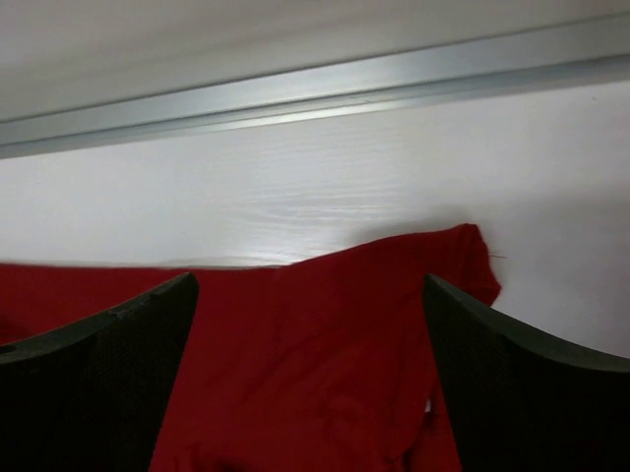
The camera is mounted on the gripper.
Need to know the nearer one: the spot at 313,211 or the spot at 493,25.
The spot at 493,25
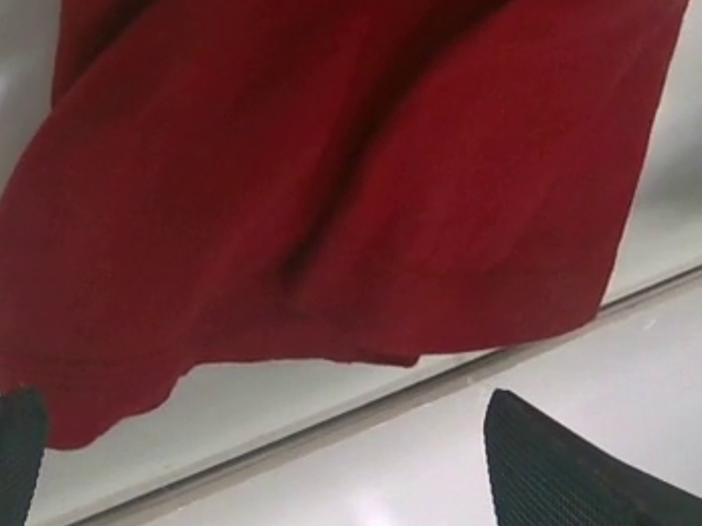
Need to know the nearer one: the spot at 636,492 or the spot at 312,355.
The spot at 636,492
